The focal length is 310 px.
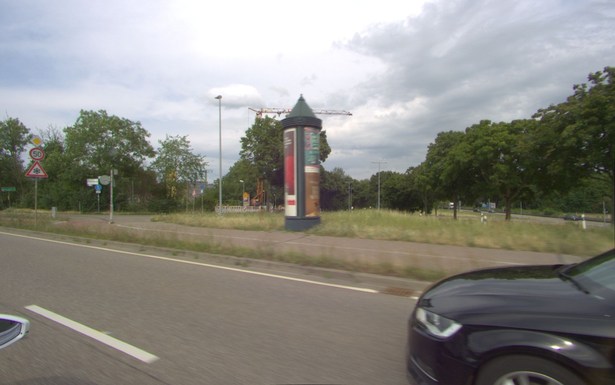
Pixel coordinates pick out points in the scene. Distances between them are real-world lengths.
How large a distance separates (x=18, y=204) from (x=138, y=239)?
36.1m

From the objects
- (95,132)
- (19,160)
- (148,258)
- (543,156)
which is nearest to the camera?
(148,258)

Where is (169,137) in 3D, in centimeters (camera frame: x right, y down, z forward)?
(-1682, -708, 3824)

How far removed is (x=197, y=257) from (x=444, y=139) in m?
49.0

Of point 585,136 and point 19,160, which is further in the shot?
point 19,160

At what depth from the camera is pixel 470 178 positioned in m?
49.3

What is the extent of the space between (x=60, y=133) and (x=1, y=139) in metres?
6.80

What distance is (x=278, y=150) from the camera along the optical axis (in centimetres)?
3907

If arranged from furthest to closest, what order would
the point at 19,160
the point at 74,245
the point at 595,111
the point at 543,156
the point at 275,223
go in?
1. the point at 19,160
2. the point at 543,156
3. the point at 595,111
4. the point at 275,223
5. the point at 74,245

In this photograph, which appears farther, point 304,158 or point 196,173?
point 196,173

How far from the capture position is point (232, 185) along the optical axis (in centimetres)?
7826

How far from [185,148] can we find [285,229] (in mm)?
30656

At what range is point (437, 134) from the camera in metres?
51.0

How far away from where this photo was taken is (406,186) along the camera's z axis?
64952 mm

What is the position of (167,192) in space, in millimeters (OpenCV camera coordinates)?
(-17130, -659, 38361)

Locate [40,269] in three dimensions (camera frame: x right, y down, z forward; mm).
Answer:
(-5603, 1444, 6598)

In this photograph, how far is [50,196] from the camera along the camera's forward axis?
1280 inches

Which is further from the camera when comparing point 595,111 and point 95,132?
point 95,132

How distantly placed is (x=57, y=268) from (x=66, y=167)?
3621cm

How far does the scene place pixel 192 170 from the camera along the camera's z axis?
1504 inches

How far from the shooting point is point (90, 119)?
103 ft

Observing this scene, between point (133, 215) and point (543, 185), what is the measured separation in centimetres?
4623

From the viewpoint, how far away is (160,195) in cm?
3770
